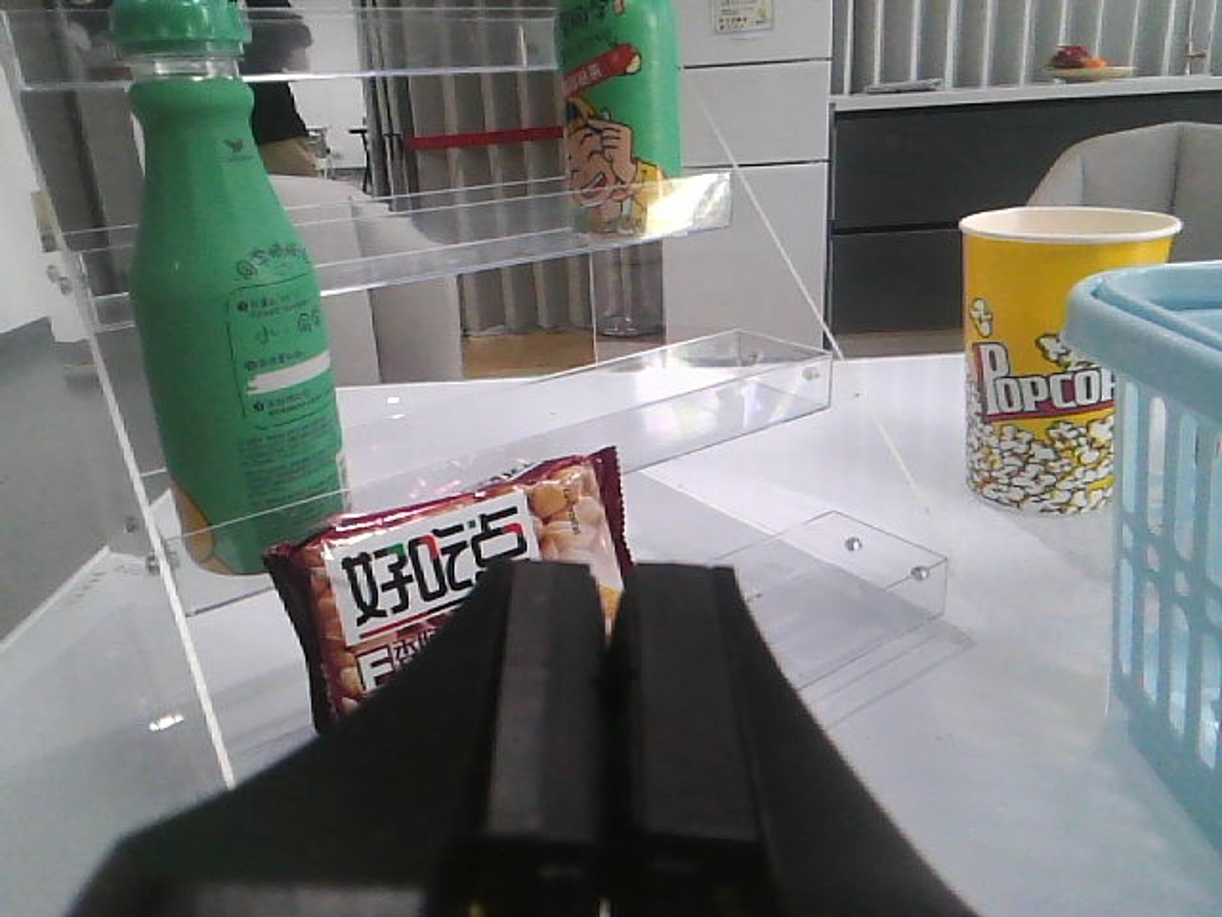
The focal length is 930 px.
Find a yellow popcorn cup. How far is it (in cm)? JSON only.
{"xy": [1049, 365], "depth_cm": 55.2}
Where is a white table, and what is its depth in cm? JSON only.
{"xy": [993, 747], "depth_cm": 39.5}
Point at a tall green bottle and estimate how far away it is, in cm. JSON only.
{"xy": [220, 308], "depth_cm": 32.8}
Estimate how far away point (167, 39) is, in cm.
30.7
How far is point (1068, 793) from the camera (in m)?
0.37
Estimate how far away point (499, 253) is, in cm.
45.8
